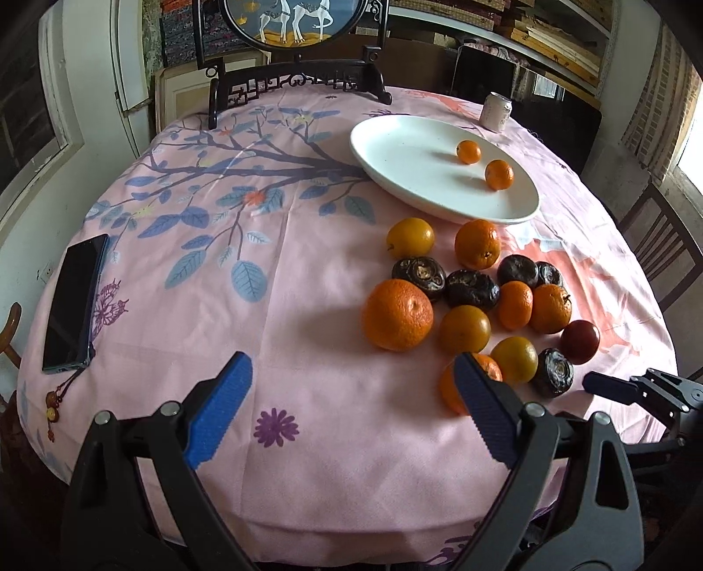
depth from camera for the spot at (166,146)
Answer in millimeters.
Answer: approximately 344 mm
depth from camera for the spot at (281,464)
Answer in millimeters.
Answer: approximately 124 mm
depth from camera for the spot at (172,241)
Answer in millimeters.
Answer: approximately 222 mm
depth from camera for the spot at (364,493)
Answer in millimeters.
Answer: approximately 115 mm
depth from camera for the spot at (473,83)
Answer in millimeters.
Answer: approximately 2087 mm
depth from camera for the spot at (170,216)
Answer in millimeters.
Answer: approximately 242 mm
